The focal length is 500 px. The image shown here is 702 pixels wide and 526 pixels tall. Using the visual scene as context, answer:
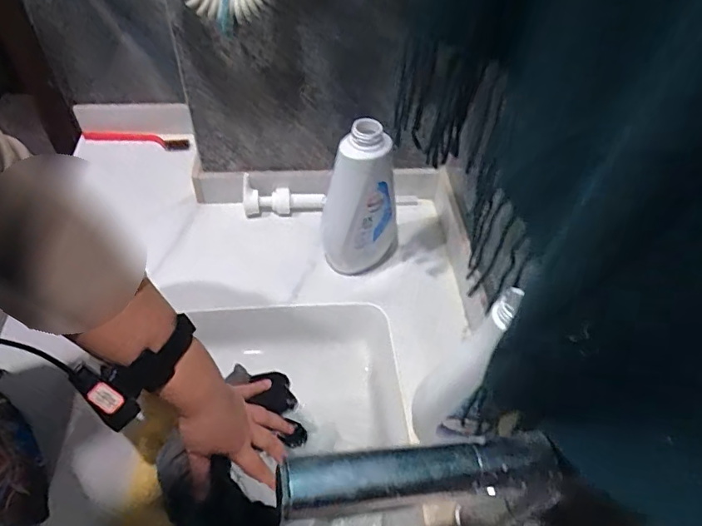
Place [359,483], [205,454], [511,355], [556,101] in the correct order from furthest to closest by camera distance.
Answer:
1. [205,454]
2. [556,101]
3. [511,355]
4. [359,483]

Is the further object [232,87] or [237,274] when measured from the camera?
[237,274]

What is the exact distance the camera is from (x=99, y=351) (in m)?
0.441

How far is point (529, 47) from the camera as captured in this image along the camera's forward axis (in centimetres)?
34.8

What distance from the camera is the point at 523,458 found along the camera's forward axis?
0.280 metres

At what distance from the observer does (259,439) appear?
553 millimetres

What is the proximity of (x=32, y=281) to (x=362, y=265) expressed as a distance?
35.4 centimetres

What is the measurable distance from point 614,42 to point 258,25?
35.4 cm

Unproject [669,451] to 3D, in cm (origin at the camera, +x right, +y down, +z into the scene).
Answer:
(16.1, 9.5, 25.3)

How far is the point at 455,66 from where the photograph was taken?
45.8 centimetres

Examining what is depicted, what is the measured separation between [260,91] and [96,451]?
1.420ft

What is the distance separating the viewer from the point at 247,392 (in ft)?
1.942

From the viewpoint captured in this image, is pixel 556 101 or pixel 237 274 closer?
pixel 556 101

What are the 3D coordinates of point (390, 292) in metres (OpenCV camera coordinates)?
(0.051, 0.038, 0.641)

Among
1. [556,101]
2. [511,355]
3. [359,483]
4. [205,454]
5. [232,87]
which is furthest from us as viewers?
[232,87]

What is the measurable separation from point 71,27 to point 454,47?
20.91 inches

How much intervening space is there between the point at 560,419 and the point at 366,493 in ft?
0.446

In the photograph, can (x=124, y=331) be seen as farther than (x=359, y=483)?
Yes

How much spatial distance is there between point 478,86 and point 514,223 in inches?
6.41

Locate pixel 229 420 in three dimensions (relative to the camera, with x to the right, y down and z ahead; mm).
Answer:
(-120, 156, 493)

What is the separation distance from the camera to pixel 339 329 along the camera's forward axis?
61.9cm

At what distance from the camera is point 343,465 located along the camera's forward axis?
0.253 metres

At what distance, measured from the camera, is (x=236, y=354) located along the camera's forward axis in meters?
0.616
